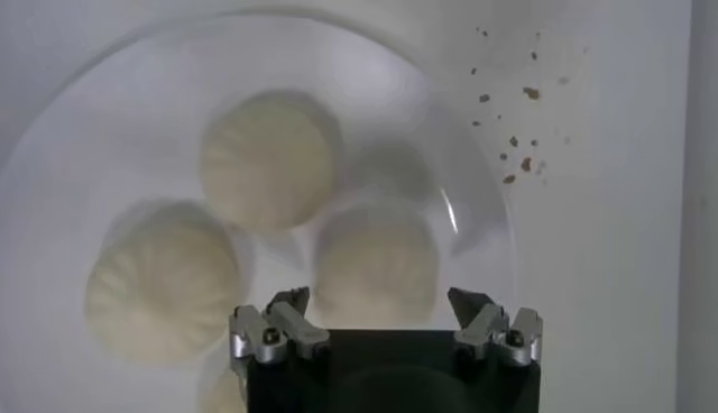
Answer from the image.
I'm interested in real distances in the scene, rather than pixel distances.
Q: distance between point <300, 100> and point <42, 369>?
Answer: roughly 21.8 cm
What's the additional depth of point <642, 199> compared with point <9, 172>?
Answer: roughly 11.2 cm
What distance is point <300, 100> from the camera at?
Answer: roughly 24.3 cm
